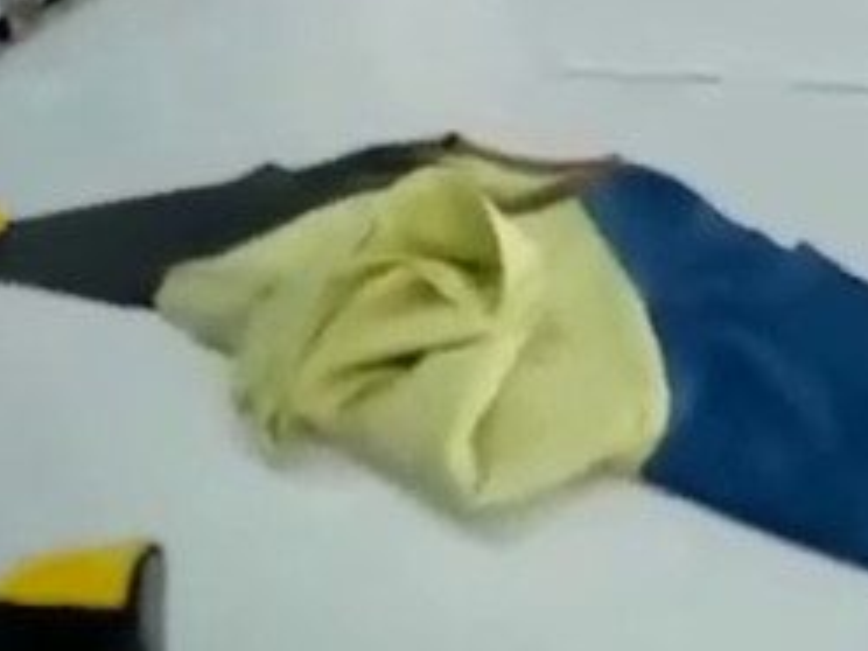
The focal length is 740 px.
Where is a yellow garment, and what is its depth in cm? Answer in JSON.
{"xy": [456, 341], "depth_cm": 31.3}
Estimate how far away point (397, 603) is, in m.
0.234
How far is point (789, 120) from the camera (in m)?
0.458
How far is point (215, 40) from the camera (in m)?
0.908
